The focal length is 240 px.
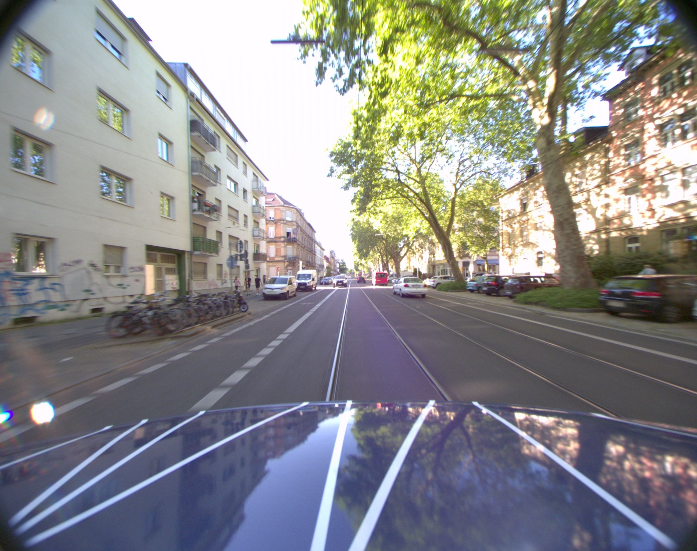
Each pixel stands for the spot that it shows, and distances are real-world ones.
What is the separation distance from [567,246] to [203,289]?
21913 mm

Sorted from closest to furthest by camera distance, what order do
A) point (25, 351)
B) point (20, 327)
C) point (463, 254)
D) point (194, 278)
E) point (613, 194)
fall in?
point (25, 351) < point (20, 327) < point (194, 278) < point (613, 194) < point (463, 254)

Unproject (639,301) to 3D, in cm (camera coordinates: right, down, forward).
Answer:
(908, 73, 768)

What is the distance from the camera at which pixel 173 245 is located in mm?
14876

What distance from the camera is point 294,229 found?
156 feet

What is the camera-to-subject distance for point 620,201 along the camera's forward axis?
19.1m

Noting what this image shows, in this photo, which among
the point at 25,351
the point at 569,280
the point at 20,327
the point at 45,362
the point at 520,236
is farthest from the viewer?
the point at 520,236

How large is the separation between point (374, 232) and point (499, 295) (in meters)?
31.7

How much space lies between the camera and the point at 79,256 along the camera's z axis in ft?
32.0

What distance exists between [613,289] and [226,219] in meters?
24.5

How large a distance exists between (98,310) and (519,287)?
20.8m

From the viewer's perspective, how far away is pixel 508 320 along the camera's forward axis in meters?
8.71

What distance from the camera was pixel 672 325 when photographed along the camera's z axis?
7.33 meters

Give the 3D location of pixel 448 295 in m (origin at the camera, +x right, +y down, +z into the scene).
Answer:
(8.17, 1.39, 20.25)

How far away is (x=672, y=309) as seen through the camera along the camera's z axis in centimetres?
736

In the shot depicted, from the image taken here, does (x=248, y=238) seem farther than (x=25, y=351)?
Yes

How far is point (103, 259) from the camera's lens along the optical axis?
1087 cm

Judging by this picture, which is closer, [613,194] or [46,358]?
[46,358]

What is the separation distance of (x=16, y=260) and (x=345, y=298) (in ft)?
48.3

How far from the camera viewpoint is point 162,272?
48.4 feet

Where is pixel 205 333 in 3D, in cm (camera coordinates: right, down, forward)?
(-471, 179, 799)

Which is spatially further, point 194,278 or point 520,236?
point 520,236

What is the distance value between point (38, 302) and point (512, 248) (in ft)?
132
